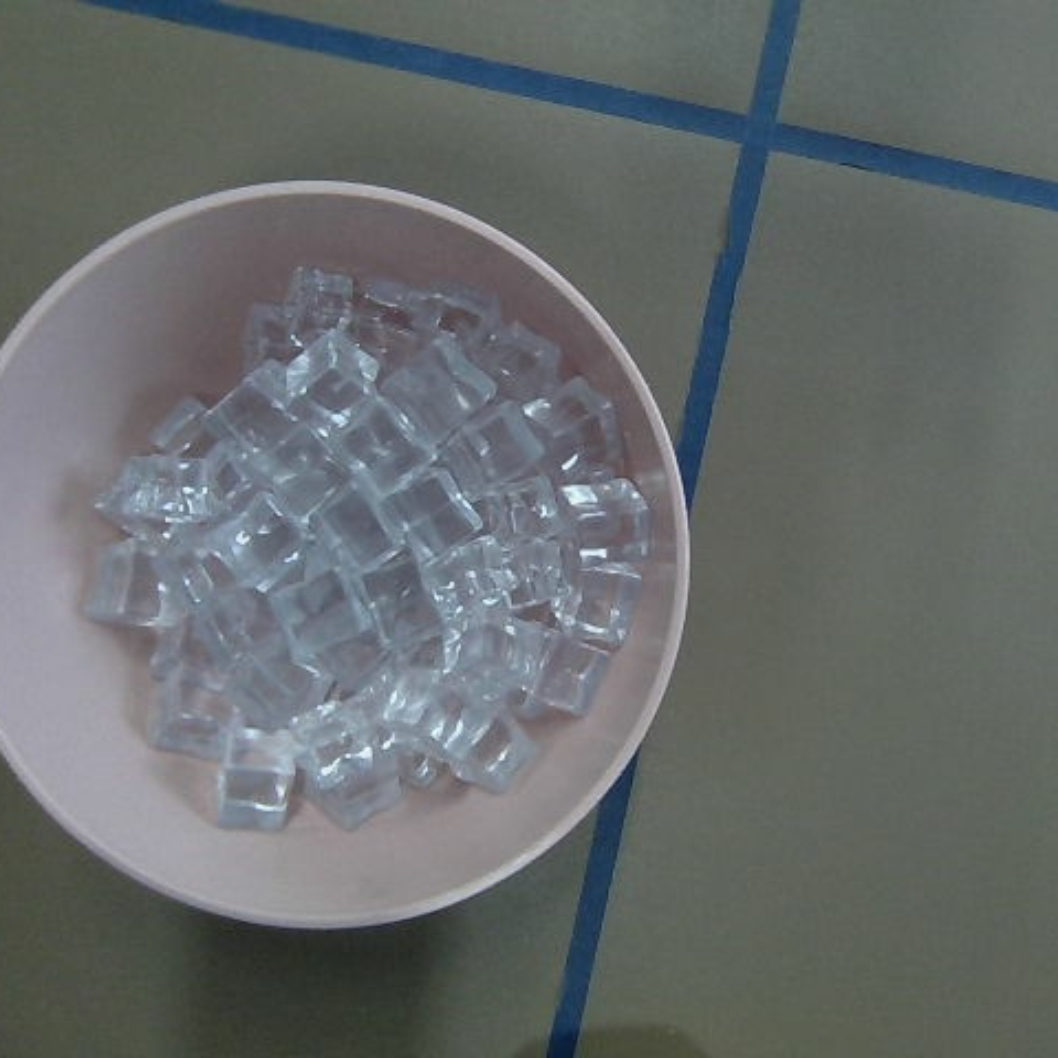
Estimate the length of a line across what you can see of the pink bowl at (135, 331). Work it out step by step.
Actual size ≈ 19.9 cm
Edge pixels: (315, 184), (315, 926)
Size in the image = 926 − 184 = 742 px
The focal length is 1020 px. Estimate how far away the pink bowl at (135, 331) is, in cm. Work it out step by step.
Distance from the camera = focal length × actual size / size in the image = 1020 × 19.9 / 742 = 27.4 cm
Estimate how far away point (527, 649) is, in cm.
32.1
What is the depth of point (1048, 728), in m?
0.373
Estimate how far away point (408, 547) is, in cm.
31.2
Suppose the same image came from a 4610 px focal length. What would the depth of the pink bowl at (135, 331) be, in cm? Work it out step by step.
Distance from the camera = focal length × actual size / size in the image = 4610 × 19.9 / 742 = 123.6 cm
